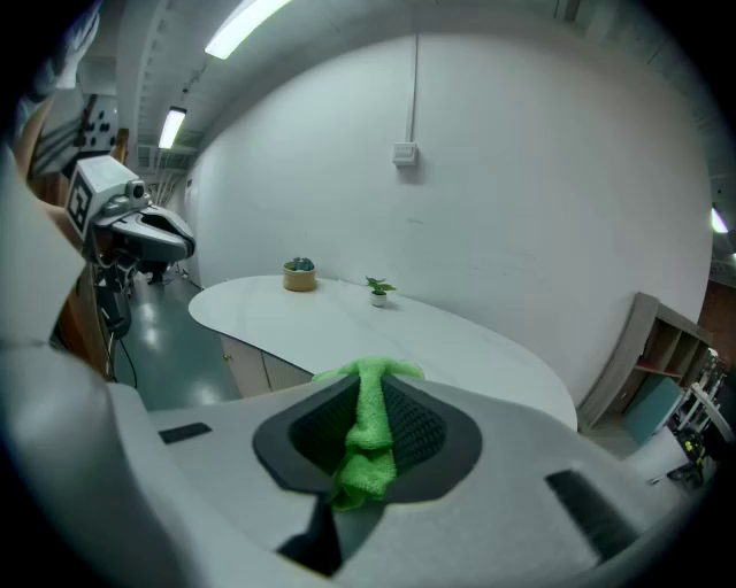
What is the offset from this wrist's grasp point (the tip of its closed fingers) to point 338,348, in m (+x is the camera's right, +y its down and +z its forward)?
(-0.063, 0.076, 0.257)

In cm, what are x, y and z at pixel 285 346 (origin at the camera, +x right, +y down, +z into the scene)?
(-18.3, 12.3, 34.1)

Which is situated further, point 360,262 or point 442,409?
point 360,262

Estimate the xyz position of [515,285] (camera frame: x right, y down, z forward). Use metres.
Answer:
(0.537, -0.015, 0.531)

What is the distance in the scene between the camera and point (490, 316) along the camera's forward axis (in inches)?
23.45

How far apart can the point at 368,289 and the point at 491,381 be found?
22.82 inches

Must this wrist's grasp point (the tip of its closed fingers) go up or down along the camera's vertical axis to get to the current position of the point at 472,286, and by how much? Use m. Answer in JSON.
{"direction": "up", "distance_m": 0.065}

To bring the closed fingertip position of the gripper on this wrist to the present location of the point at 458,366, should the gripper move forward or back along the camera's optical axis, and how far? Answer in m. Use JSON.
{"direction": "forward", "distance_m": 0.229}

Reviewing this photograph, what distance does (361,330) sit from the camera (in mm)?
448

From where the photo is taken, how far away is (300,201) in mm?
884

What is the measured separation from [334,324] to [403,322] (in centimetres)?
20.6

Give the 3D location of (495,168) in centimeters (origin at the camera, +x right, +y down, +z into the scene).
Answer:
(44.9, -43.9, 46.8)

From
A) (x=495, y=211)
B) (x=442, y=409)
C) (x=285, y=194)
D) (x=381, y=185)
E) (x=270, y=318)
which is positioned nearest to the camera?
(x=442, y=409)

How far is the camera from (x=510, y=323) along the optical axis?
1.850 feet

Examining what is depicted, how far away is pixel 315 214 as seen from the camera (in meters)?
0.86

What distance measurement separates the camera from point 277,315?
18.22 inches

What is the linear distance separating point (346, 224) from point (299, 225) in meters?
0.33

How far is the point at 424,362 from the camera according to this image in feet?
1.14

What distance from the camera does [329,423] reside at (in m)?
0.07

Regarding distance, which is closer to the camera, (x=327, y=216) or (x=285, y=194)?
(x=327, y=216)

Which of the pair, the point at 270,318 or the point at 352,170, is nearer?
the point at 270,318

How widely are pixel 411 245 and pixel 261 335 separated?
0.60 metres

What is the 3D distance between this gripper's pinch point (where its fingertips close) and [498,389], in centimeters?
33.9

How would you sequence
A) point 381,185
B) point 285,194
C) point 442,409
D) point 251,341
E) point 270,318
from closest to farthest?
point 442,409
point 251,341
point 270,318
point 381,185
point 285,194

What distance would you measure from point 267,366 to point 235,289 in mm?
399

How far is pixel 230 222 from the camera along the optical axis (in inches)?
52.22

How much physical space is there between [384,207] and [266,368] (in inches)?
28.00
